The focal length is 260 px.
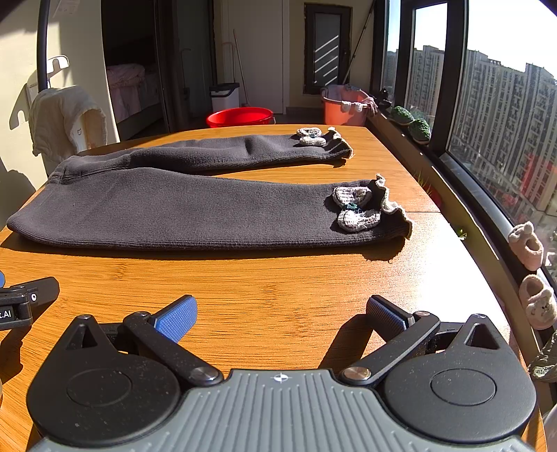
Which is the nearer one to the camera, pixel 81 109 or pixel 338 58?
pixel 81 109

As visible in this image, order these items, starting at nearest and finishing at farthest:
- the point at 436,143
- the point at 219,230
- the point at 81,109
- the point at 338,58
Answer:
1. the point at 219,230
2. the point at 81,109
3. the point at 436,143
4. the point at 338,58

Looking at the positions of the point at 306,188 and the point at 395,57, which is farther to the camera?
the point at 395,57

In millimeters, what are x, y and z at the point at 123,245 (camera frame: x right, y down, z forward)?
(-130, 7, 186)

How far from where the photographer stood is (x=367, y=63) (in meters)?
1.952

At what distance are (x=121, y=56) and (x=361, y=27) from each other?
2033mm

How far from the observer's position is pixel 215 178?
25.4 cm

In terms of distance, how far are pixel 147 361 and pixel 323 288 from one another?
0.414 feet

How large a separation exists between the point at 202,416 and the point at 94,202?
0.925 ft

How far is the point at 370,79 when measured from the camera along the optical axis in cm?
205.2

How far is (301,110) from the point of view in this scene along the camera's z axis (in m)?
2.288

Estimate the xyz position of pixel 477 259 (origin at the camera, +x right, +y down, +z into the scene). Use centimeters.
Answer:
(66.7, 7.6, 70.2)

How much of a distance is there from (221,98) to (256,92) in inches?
22.38

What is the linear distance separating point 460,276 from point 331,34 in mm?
2531

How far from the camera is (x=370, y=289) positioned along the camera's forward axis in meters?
0.164

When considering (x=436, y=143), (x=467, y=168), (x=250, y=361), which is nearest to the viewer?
(x=250, y=361)

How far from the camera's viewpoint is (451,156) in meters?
1.043

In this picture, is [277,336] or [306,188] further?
[306,188]

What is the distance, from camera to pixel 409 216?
0.226 meters

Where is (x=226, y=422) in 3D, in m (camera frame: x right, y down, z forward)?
(-0.011, 0.036, 0.040)

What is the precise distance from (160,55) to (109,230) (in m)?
1.691

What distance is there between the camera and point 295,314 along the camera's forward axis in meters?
0.151

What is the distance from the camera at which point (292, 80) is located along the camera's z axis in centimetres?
213.7
